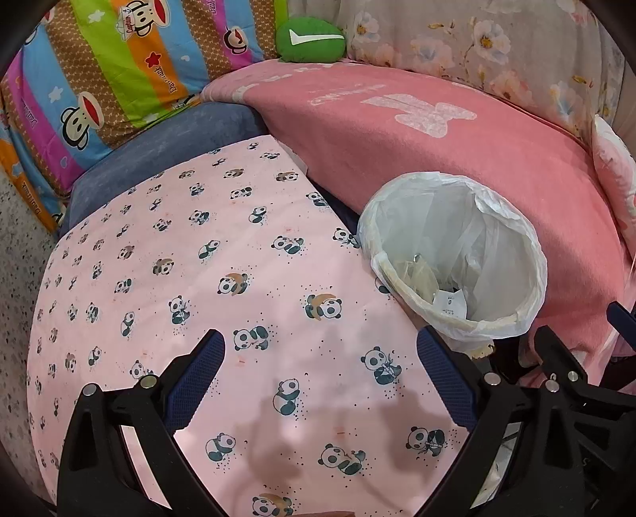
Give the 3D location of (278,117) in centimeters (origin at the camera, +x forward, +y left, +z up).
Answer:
(59.9, 11.4, 39.6)

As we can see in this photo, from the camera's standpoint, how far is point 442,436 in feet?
0.48

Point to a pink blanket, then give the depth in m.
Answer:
[437, 158], 0.349 m

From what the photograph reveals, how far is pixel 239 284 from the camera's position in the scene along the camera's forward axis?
10.07 inches

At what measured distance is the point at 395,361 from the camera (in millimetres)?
195

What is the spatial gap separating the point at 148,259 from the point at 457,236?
497 millimetres

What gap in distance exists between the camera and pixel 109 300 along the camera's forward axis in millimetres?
250

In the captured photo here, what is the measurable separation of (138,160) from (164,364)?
25.43 inches

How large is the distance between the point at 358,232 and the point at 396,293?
0.287 feet

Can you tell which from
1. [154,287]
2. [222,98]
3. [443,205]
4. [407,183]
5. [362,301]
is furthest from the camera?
[222,98]

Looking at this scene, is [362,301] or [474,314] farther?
[474,314]

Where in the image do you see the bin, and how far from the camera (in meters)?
[512,254], 0.282 meters

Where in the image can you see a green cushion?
(310, 38)

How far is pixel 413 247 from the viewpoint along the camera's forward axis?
43.7 centimetres

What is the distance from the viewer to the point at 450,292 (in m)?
0.40

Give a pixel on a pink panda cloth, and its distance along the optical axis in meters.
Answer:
(190, 278), 0.264 meters

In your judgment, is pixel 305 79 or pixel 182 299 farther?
pixel 305 79

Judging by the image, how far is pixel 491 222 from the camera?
30.9cm

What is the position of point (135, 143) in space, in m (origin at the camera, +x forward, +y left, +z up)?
(0.662, 0.702, 0.438)

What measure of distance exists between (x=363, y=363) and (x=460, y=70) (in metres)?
1.08

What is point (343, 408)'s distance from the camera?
175mm
